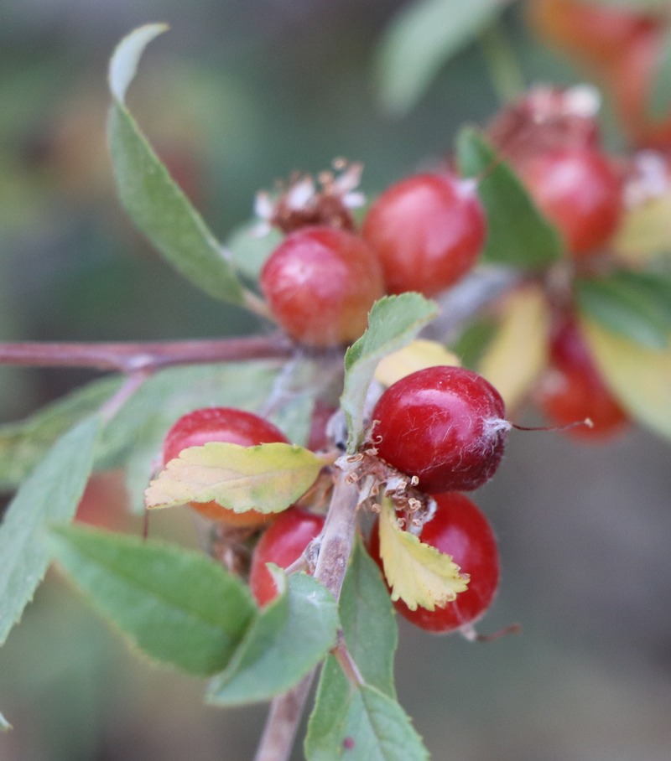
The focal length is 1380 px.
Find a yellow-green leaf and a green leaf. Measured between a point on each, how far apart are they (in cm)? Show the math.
Yellow-green leaf: at (236, 477), depth ≈ 10.8 cm
Green leaf: at (161, 189), depth ≈ 12.7 cm
Gap in the image plane ≈ 2.7 cm
Depth gap = 12.7 - 10.8 = 1.9 cm
Distance = √(gap in the image plane² + depth gap²) = √(2.7² + 1.9²) = 3.3 cm
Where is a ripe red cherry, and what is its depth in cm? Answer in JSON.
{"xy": [466, 552], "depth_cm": 11.2}
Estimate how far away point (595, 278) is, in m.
0.163
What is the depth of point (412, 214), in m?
0.133
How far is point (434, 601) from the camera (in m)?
0.106
